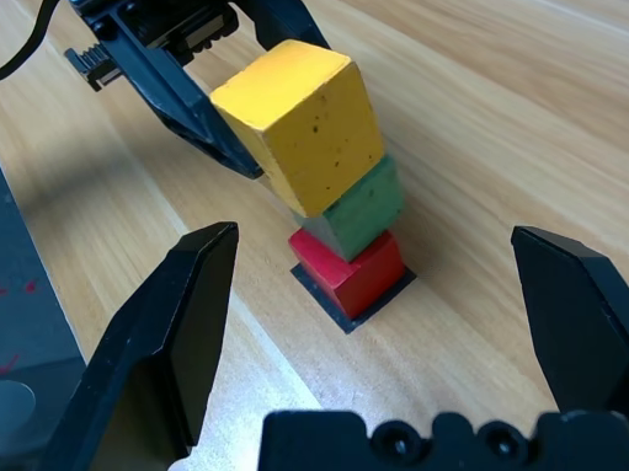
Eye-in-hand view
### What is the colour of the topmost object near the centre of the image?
Yellow

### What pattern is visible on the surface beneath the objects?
The surface displays a streaked wood-grain pattern.

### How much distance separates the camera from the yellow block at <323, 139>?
169 millimetres

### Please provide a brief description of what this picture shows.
The picture shows a stack of three coloured blocks on a wooden surface, with dark mechanical gripper parts around it.

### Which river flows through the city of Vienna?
The Danube

